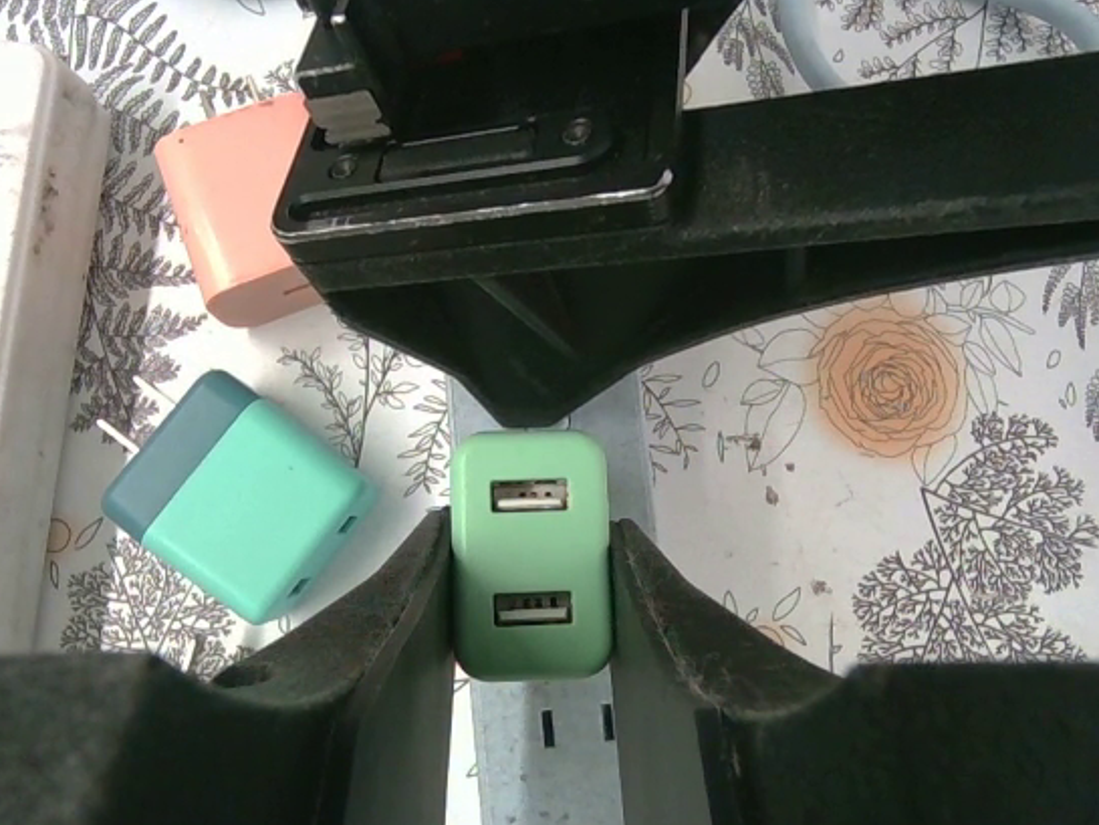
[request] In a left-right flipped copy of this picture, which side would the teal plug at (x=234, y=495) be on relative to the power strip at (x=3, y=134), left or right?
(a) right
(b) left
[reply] b
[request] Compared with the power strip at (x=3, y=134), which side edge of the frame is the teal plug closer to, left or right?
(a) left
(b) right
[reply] b
